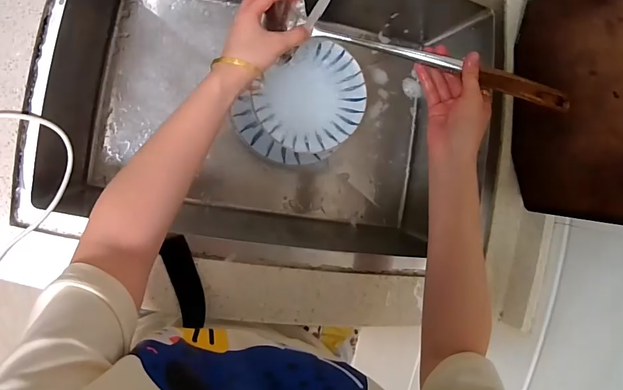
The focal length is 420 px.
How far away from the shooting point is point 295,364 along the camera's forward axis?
0.302m

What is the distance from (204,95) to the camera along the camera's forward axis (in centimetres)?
36.6

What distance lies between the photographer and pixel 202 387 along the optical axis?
25.1cm

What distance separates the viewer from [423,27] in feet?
2.444

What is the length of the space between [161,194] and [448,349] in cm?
30.1

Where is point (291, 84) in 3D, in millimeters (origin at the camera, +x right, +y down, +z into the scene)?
(-28, -163, 597)

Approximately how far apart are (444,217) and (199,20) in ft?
1.588

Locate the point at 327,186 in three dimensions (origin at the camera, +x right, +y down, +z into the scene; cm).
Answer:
(2.8, -1.4, 70.3)

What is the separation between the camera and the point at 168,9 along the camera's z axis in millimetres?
597

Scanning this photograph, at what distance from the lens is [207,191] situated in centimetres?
65.8

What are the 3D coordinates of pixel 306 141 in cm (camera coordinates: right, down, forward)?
(-0.7, -7.9, 61.0)

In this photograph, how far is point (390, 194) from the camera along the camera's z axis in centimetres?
72.1

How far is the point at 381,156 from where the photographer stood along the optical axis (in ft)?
2.343

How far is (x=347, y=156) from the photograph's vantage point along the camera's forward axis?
0.704 metres

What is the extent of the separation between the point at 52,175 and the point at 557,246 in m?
0.651
